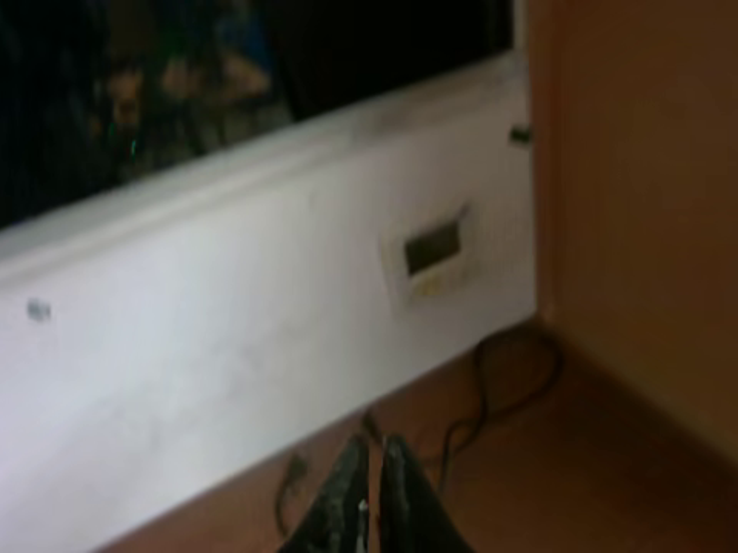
Of the spot at x=708, y=79 and the spot at x=91, y=195, the shallower in depth is the spot at x=708, y=79.
The distance from the camera to the spot at x=578, y=82 is 54 cm.
Given the spot at x=735, y=337 and the spot at x=157, y=521, the farther one from the lens is the spot at x=157, y=521.
The real-world distance between the spot at x=91, y=195 and the spot at x=578, y=82 is approximately 52 cm.
The straight-line distance between the spot at x=735, y=337 and the spot at x=88, y=487 is 72 cm.
